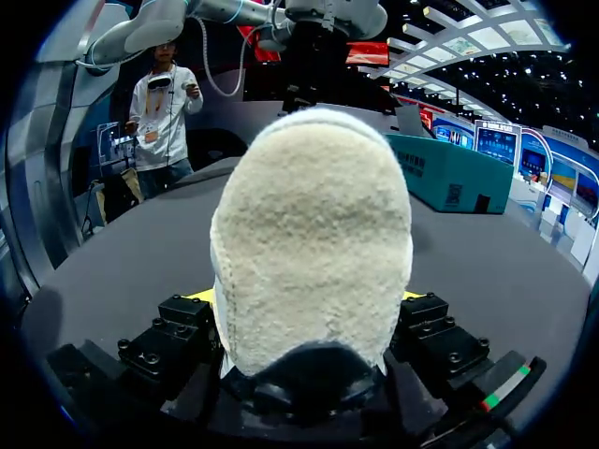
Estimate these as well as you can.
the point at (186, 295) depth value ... 5 inches.
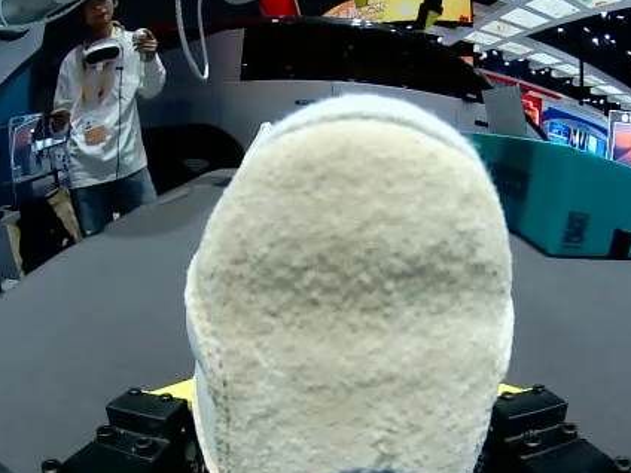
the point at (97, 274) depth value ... 10 inches.
